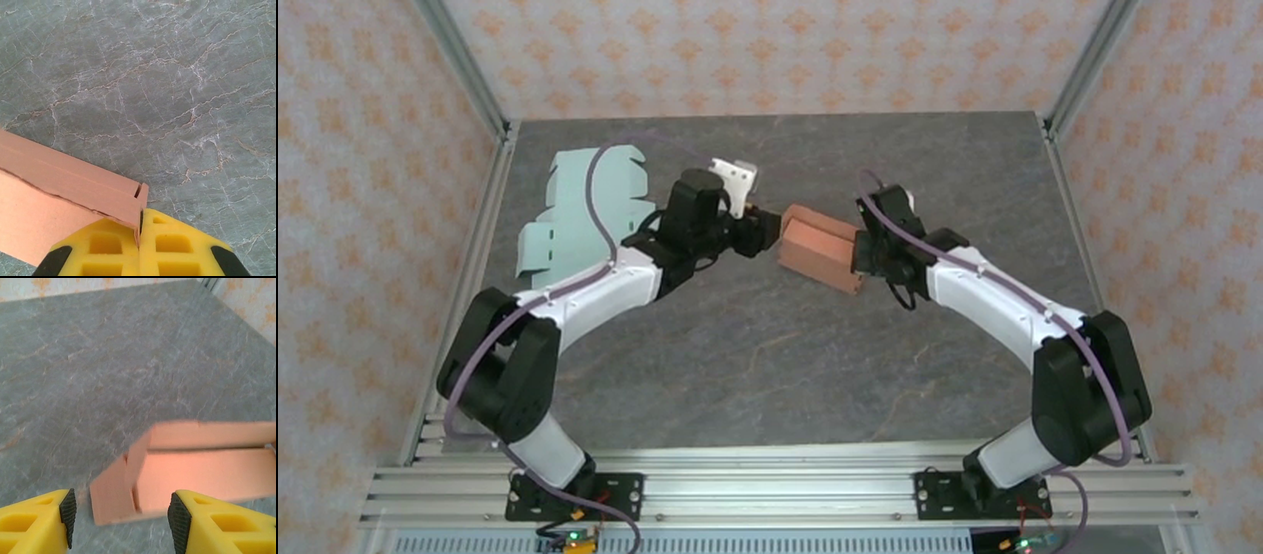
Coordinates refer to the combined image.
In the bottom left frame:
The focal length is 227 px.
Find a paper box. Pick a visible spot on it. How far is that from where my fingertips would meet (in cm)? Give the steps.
Where the fingertips would meet: at (123, 500), depth ≈ 9.4 cm
Paper box: at (198, 471), depth ≈ 16.8 cm
Forward = object depth - fingertip depth = 16.8 - 9.4 = 7.4 cm
Right of the fingertips ≈ 5.7 cm
Down from the fingertips ≈ 0.6 cm
Straight-line distance = sqrt(forward^2 + right^2 + down^2) = sqrt(7.4^2 + 5.7^2 + 0.6^2) = 9.4 cm
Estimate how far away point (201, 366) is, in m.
0.421
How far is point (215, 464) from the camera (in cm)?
17.6
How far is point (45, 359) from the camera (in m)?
0.335
